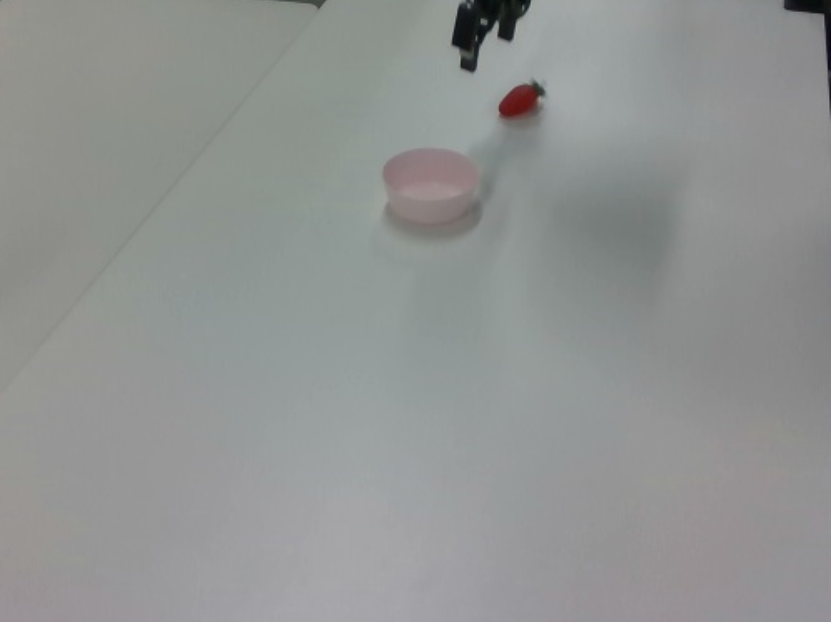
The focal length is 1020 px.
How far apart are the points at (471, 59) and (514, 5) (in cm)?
9.0
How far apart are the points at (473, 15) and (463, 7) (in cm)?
1.7
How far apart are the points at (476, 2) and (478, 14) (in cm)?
2.3
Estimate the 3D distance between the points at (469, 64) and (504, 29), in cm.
10.0
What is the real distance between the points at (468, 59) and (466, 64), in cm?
1.0
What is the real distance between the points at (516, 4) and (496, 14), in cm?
5.3
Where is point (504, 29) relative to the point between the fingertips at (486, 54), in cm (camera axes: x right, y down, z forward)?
2.7, -3.6, 1.4
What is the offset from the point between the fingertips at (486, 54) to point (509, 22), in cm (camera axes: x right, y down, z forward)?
3.1, -4.2, 0.2
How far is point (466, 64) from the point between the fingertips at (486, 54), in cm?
5.5
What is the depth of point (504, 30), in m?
1.364
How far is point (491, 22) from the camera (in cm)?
127.2
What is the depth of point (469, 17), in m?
1.245
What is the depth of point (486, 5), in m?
1.255
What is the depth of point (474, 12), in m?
1.238
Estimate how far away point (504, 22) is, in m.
1.356
